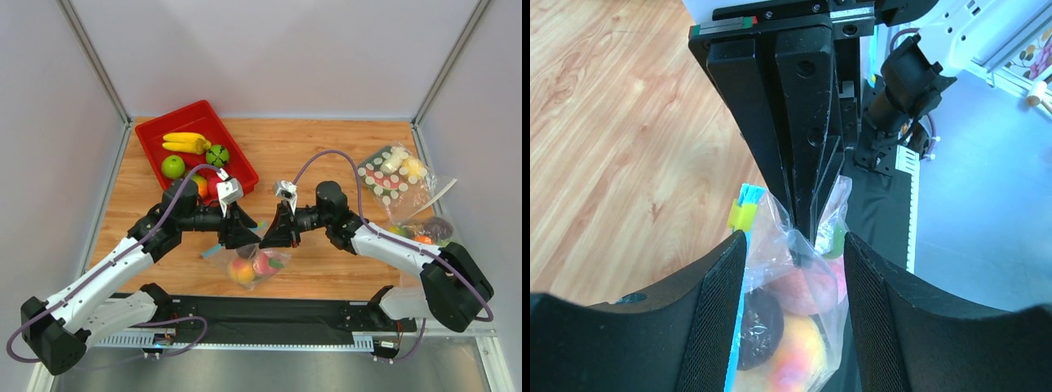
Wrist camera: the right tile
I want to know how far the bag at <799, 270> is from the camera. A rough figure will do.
Looks like 17 cm.

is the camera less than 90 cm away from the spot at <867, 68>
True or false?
true

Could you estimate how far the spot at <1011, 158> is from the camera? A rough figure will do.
The camera is 62 cm from the spot at <1011, 158>.

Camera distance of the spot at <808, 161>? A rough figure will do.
I'd say 15 cm.

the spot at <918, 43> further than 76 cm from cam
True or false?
false

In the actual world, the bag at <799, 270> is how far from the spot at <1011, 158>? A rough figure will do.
The distance is about 62 cm.

